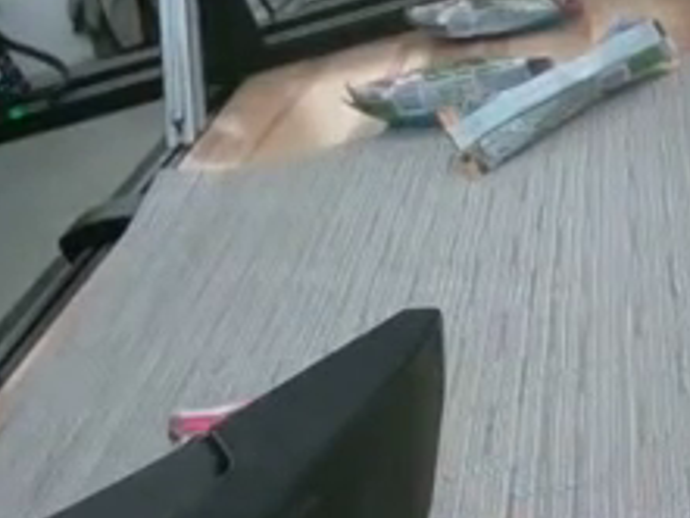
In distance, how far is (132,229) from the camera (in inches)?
24.55

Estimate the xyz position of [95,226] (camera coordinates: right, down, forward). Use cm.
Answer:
(-13.9, -2.1, 63.9)

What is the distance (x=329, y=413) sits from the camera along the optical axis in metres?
0.082

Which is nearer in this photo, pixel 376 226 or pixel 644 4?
pixel 376 226

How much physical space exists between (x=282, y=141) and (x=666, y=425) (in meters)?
0.388

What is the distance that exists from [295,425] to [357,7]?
73.9 cm

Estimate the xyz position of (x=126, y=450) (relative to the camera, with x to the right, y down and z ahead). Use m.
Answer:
(-0.080, 0.073, 0.429)

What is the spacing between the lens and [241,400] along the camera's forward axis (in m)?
0.426

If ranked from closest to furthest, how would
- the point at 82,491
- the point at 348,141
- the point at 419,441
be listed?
the point at 419,441, the point at 82,491, the point at 348,141

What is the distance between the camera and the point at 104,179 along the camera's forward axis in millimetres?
735

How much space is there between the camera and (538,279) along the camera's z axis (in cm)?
40.9

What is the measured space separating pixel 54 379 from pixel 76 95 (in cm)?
42.1

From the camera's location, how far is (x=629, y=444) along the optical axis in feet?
1.026

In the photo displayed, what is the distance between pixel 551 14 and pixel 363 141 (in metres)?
0.157

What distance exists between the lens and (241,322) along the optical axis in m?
0.478

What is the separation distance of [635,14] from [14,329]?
0.393 metres

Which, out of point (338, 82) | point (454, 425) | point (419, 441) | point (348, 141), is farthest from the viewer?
point (338, 82)

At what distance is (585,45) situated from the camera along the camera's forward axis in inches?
23.68

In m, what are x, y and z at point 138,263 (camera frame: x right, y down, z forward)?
(-0.104, 0.001, 0.581)

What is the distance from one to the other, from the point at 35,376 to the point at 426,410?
0.443m

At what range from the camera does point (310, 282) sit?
48.4cm

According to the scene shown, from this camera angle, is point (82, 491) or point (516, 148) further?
point (516, 148)

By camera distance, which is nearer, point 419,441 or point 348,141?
point 419,441
